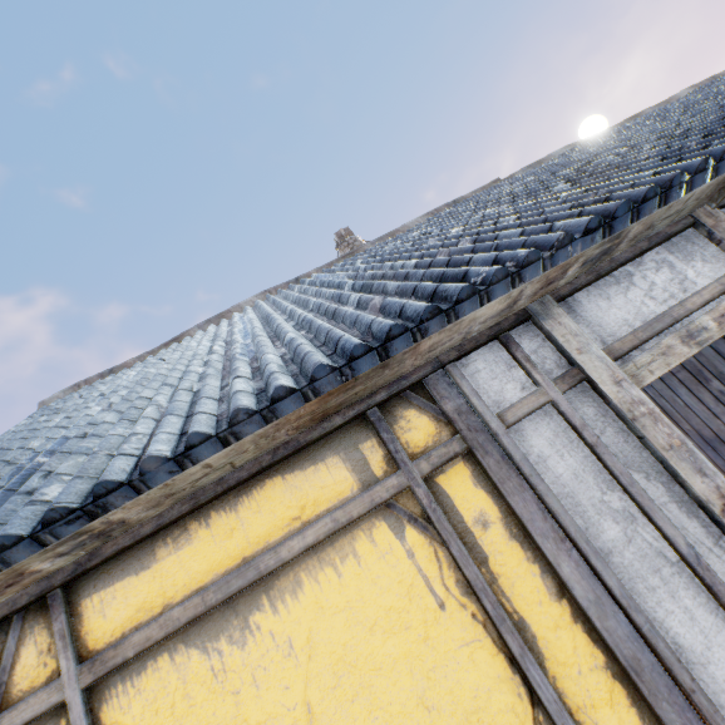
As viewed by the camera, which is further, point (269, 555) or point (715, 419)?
point (715, 419)

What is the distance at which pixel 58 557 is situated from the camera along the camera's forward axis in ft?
5.61

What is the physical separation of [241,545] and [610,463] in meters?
1.91

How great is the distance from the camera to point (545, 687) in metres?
1.74

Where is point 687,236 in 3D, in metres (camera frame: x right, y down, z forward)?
(2.15, -0.84, 2.70)

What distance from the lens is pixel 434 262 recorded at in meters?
2.71

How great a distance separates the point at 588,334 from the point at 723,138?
1.40 meters

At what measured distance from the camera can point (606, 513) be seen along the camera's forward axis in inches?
80.2

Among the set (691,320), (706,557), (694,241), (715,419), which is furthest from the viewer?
(715,419)

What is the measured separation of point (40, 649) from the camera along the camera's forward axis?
6.11ft

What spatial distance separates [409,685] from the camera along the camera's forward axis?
178cm

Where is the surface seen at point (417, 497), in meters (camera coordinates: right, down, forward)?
(0.27, 0.68, 2.07)

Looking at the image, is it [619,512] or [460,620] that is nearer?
[460,620]

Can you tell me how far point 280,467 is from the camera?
85.3 inches

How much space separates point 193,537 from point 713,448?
5046mm

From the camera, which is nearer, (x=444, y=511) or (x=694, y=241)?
(x=444, y=511)

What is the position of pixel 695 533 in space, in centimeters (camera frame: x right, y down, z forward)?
(159, 81, 199)

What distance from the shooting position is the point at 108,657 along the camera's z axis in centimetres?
182

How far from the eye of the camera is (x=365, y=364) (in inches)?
69.5

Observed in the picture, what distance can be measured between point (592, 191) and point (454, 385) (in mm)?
1653

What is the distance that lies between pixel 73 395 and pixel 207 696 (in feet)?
14.7

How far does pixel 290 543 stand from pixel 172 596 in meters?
0.61

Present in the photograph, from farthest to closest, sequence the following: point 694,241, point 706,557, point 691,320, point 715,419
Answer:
1. point 715,419
2. point 694,241
3. point 691,320
4. point 706,557
